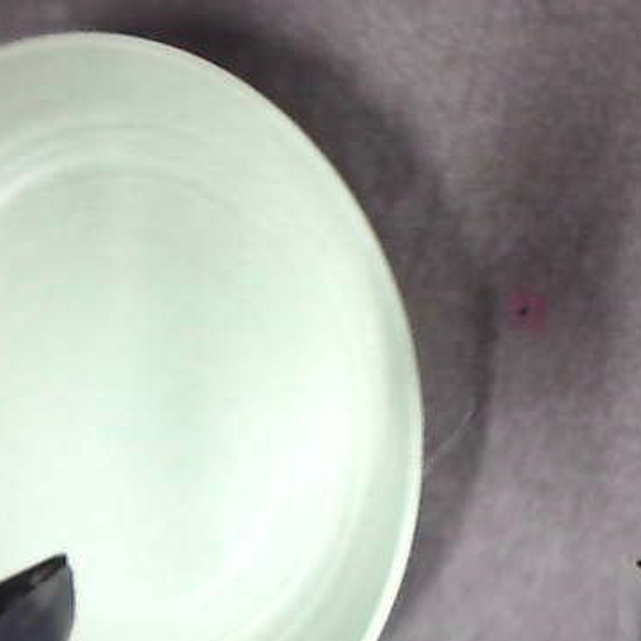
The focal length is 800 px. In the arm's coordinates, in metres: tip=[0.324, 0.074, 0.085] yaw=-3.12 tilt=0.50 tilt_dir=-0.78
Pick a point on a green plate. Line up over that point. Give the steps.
Green plate: at (105, 409)
Spot straight below the gripper: (467, 519)
Gap right in the picture ≈ -0.108 m
Gap up in the picture ≈ 0.026 m
Picture right, in the arm's axes = (cos(yaw), sin(yaw)) = (cos(-3.12), sin(-3.12)) = (-1.000, -0.022)
Picture up, in the arm's axes = (-sin(yaw), cos(yaw)) = (0.022, -1.000)
Move = gap right × picture right + gap up × picture up = -0.108 × (-1.000, -0.022) + 0.026 × (0.022, -1.000) = (0.109, -0.024) m
Goal = tip + move = (0.324, 0.074) + (0.109, -0.024) = (0.433, 0.050) m
Length of the move = √(0.109² + (-0.024)²) = 0.112 m
Lined up already (within 0.02 m)? 0.112 ≥ 0.02, so no
